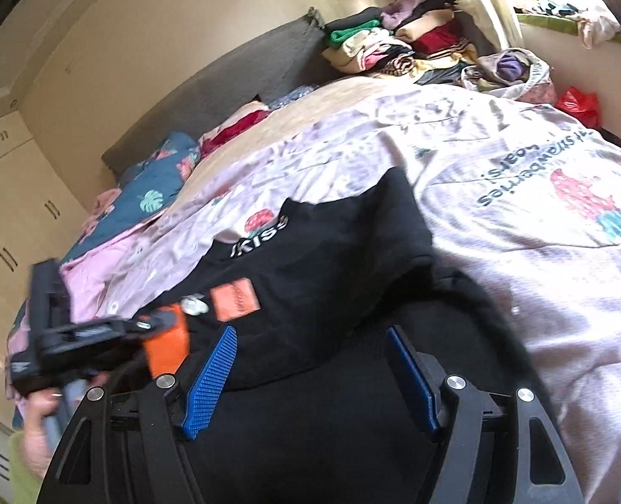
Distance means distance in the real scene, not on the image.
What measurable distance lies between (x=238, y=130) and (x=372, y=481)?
170.6 centimetres

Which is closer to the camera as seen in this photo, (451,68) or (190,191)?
(190,191)

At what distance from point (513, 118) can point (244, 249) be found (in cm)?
46.8

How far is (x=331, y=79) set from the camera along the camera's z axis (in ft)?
5.23

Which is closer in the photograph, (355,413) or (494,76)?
(355,413)

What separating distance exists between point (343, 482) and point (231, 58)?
2180mm

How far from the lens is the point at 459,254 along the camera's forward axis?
0.615ft

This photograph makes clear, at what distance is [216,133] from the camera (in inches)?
60.17

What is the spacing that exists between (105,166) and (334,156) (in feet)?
8.20

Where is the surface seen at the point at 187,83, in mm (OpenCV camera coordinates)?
(-953, -1321, 1562)

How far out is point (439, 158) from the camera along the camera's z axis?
0.29 metres

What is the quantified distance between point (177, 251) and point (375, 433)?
490 mm

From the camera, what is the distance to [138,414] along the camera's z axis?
2.26 inches

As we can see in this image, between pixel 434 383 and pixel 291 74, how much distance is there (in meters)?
2.01

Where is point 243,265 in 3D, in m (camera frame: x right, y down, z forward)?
(-0.083, 0.016, 0.315)

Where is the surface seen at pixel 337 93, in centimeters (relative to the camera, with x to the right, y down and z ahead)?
(12.3, -72.9, 104.4)

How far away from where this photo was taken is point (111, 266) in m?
0.74

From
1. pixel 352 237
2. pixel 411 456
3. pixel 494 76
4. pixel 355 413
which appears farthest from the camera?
pixel 494 76

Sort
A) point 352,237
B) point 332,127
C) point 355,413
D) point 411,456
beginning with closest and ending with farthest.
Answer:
point 411,456
point 355,413
point 352,237
point 332,127

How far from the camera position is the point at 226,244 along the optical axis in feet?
1.19

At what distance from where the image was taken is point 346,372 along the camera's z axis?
0.538 feet

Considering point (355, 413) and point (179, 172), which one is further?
point (179, 172)

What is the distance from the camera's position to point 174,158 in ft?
3.72
